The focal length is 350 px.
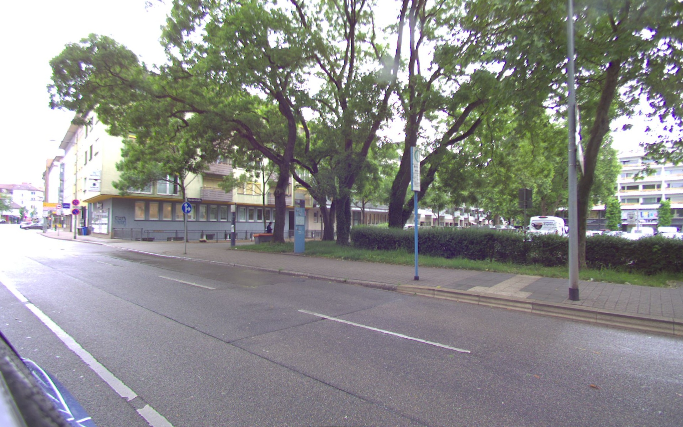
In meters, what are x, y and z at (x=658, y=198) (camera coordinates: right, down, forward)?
(70.95, -2.89, 78.03)

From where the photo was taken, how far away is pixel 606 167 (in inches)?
1844

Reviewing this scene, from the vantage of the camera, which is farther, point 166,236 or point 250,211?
point 250,211

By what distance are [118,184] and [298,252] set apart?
19.3 metres

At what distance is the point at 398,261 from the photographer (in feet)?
42.1

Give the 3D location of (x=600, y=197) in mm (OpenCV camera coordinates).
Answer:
(37866, -2014, 50794)

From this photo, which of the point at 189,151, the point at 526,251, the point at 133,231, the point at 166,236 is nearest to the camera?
the point at 526,251

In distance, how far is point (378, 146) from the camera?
78.3ft

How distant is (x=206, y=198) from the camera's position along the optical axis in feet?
123

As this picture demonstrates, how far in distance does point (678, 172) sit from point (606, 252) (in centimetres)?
9197

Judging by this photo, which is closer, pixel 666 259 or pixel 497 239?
pixel 666 259

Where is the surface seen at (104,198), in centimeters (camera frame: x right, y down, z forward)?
(-2096, -119, 3205)

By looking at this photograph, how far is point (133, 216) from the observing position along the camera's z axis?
33.3 metres

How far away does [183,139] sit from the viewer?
24020mm

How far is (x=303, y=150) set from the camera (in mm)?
25096

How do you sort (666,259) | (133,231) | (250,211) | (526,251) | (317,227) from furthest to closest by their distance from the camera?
(317,227)
(250,211)
(133,231)
(526,251)
(666,259)

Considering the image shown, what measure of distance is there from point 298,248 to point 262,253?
2.01 meters

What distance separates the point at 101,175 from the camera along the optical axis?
100ft

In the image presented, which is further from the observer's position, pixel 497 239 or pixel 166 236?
pixel 166 236

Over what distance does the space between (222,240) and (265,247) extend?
1604cm

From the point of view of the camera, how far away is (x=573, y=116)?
7.04m

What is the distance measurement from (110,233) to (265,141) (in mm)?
19682

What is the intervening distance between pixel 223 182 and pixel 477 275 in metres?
35.1
